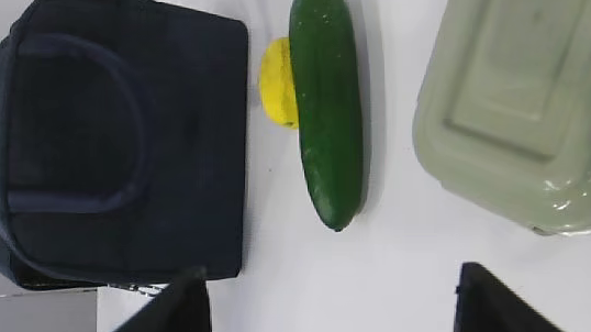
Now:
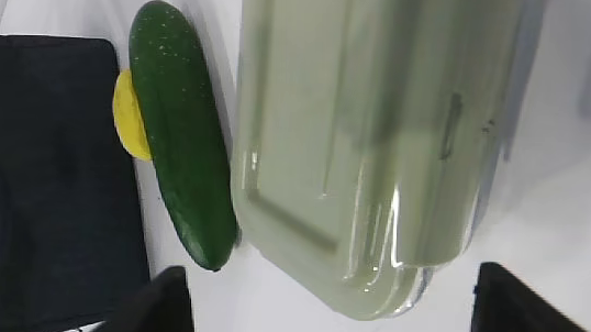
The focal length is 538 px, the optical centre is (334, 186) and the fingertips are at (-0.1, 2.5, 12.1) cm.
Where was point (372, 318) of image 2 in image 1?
[580, 228]
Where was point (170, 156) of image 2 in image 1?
[318, 114]
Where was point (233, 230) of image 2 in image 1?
[357, 196]
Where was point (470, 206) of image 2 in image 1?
out of view
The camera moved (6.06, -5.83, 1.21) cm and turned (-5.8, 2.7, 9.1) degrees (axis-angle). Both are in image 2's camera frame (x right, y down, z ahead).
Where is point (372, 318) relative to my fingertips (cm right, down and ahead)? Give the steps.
Match in image 1: (580, 228)
Lens distortion: small
With the camera's turn undone = (580, 228) rotated by (5.8, -2.7, -9.1) degrees = (549, 137)
Disparity in y = 137 - 318 = -181 px
Pixels from centre = 137 - 186 = -49 px
Depth = (focal length * move down - pixels from centre * move ahead) / disparity = (538 * (-5.83) - (-49) * 1.21) / (-181) = (-3136.54 - (-59.29)) / (-181) = -3077.25 / (-181) = 17.0 cm
Right of the camera = (x - centre x) * depth / focal length = (372 - 334) * 17.0 / 538 = 1.2 cm
Down from the camera = (y - centre y) * depth / focal length = (318 - 186) * 17.0 / 538 = 4.2 cm
From the fingertips = (right, down, depth) - fingertips = (1.2, 4.2, 17.0) - (-0.1, 2.5, 12.1) = (1.3, 1.7, 4.9) cm
Would the fingertips close on that exact spot? no
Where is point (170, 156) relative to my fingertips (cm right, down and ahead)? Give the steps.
Match in image 1: (318, 114)
Lens distortion: small
With the camera's turn undone = (318, 114) rotated by (5.8, -2.7, -9.1) degrees = (276, 63)
Disparity in x = 276 - 170 = 106 px
Pixels from centre = 276 - 334 = -58 px
Depth = (focal length * move right - pixels from centre * move ahead) / disparity = (538 * 6.06 - (-58) * 1.21) / 106 = (3260.28 - (-70.18)) / 106 = 3330.46 / 106 = 31.4 cm
Right of the camera = (x - centre x) * depth / focal length = (170 - 334) * 31.4 / 538 = -9.6 cm
Down from the camera = (y - centre y) * depth / focal length = (156 - 186) * 31.4 / 538 = -1.8 cm
From the fingertips = (right, down, depth) - fingertips = (-9.6, -1.8, 31.4) - (-0.1, 2.5, 12.1) = (-9.5, -4.3, 19.3) cm
Would the fingertips close on that exact spot? no
